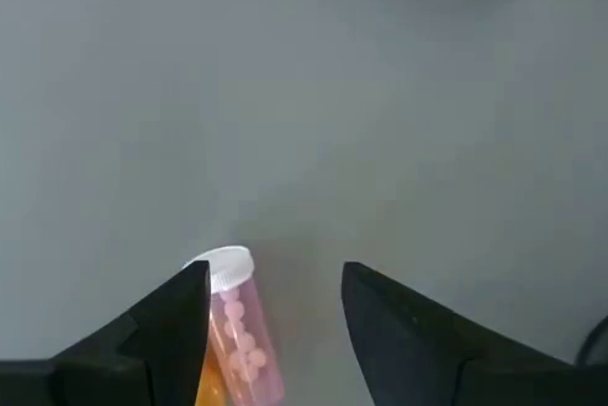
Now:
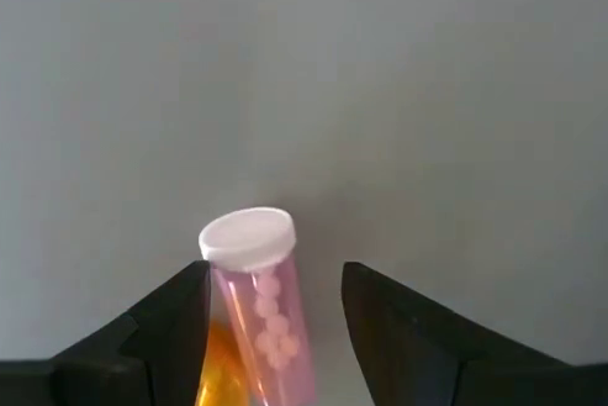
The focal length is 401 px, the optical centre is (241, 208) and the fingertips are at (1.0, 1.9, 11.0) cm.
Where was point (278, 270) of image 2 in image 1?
[241, 296]
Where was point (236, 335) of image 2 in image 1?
[215, 350]
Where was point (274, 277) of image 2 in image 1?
[238, 301]
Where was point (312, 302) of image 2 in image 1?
[274, 323]
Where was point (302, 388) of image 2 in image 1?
[274, 393]
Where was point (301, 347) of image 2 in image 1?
[269, 359]
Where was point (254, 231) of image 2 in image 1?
[221, 263]
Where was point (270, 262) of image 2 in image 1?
[235, 285]
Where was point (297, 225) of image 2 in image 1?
[254, 257]
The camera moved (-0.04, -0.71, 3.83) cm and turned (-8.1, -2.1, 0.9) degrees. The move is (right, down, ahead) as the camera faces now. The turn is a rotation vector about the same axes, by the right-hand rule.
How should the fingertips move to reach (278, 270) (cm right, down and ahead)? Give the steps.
Match in image 1: (241, 296)
Lens distortion: small
Corrected for the turn = (241, 296) rotated by (8.1, 2.1, -0.9) degrees = (256, 238)
Parallax in y = 238 − 270 = -32 px
Pixels from centre = 238 − 208 = 30 px
Depth = (focal length × move down − pixels from centre × move ahead) ÷ parallax = (401 × (-0.71) − 30 × 3.83) ÷ (-32) = (-284.71 − 114.9) ÷ (-32) = -399.61 ÷ (-32) = 12.5 cm
Right of the camera = (x − centre x) × depth ÷ focal length = (278 − 241) × 12.5 ÷ 401 = 1.2 cm
Down from the camera = (y − centre y) × depth ÷ focal length = (270 − 208) × 12.5 ÷ 401 = 1.9 cm
Offset = (right, down, depth) − fingertips = (1.2, 1.9, 12.5) − (1.0, 1.9, 11.0) = (0.2, 0.0, 1.5) cm
Would closing now pinch that exact spot? maybe
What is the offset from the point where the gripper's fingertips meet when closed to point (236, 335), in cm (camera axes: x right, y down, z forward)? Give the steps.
Match in image 1: (215, 350)
Lens distortion: small
Corrected for the turn = (215, 350) rotated by (8.1, 2.1, -0.9) degrees = (232, 289)
Parallax in y = 289 − 335 = -46 px
Pixels from centre = 289 − 208 = 81 px
Depth = (focal length × move down − pixels from centre × move ahead) ÷ parallax = (401 × (-0.71) − 81 × 3.83) ÷ (-46) = (-284.71 − 310.23) ÷ (-46) = -594.94 ÷ (-46) = 12.9 cm
Right of the camera = (x − centre x) × depth ÷ focal length = (236 − 241) × 12.9 ÷ 401 = -0.2 cm
Down from the camera = (y − centre y) × depth ÷ focal length = (335 − 208) × 12.9 ÷ 401 = 4.1 cm
Offset = (right, down, depth) − fingertips = (-0.2, 4.1, 12.9) − (1.0, 1.9, 11.0) = (-1.2, 2.2, 1.9) cm
Would closing now pinch that exact spot? no
